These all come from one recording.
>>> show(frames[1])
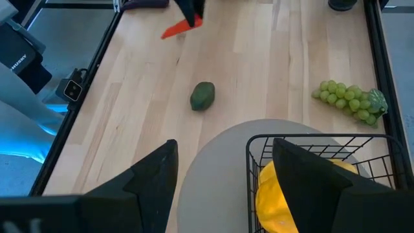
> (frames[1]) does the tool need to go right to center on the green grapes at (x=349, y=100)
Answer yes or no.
Yes.
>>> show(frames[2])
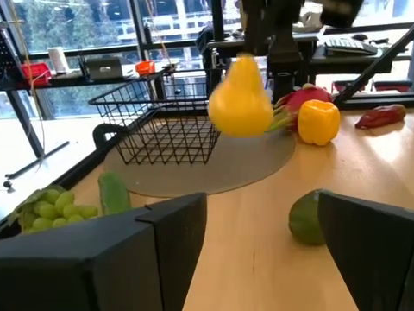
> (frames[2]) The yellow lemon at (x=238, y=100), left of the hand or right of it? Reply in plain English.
From what I can see, left.
